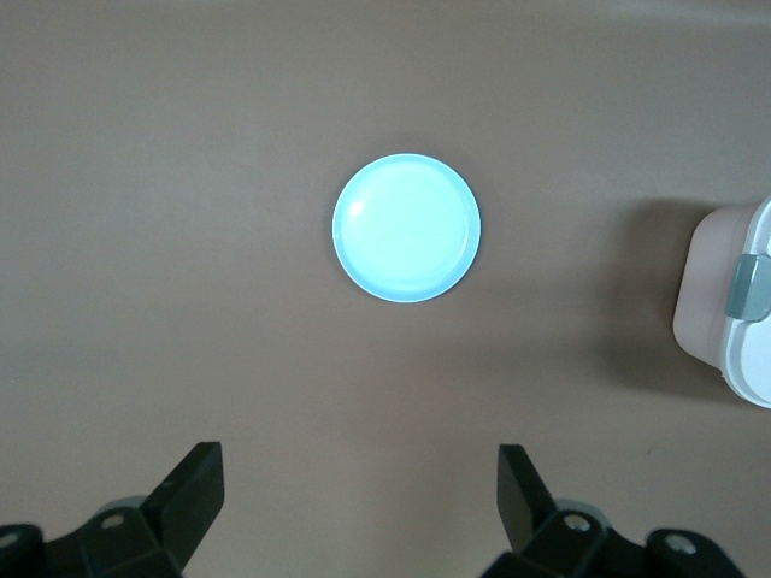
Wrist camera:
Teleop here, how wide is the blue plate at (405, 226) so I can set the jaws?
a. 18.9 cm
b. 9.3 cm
a.
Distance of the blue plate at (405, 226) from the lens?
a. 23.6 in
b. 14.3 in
a.
